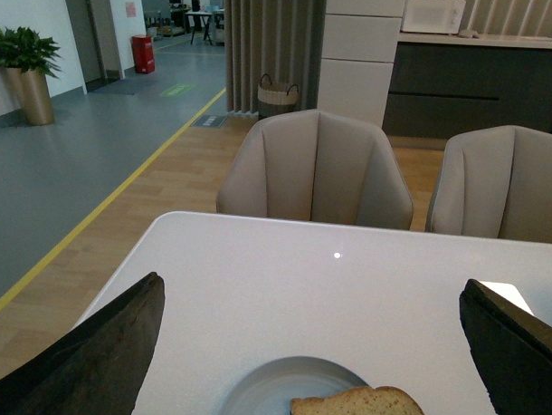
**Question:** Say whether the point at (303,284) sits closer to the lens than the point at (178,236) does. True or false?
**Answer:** True.

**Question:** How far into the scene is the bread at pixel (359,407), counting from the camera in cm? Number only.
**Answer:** 39.5

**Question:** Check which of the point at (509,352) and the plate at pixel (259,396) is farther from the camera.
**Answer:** plate at pixel (259,396)

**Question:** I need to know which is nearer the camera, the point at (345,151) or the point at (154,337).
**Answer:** point at (154,337)

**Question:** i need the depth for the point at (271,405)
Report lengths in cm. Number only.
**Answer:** 43.0

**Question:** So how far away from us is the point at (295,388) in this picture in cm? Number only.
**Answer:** 45.0

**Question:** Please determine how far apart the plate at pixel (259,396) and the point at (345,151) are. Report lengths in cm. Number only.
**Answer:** 63.5

